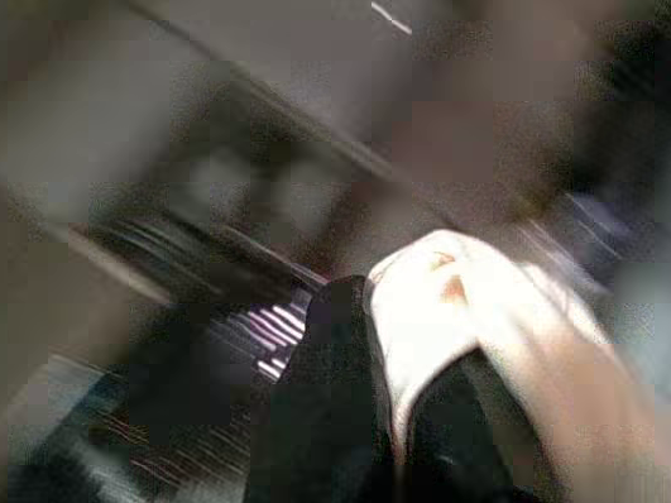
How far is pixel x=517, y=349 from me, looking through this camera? 6.5 centimeters
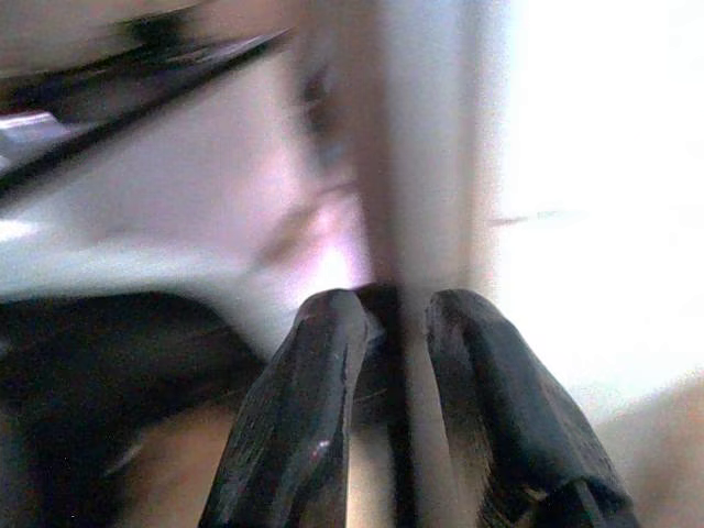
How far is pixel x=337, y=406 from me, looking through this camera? 6.3 centimeters
